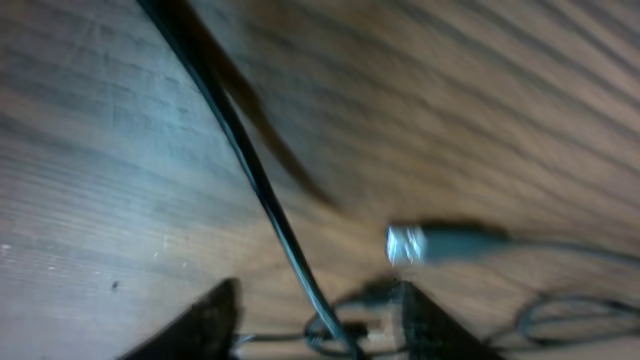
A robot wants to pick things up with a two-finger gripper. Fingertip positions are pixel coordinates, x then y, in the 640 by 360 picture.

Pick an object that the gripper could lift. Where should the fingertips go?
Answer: [[239, 215], [317, 200]]

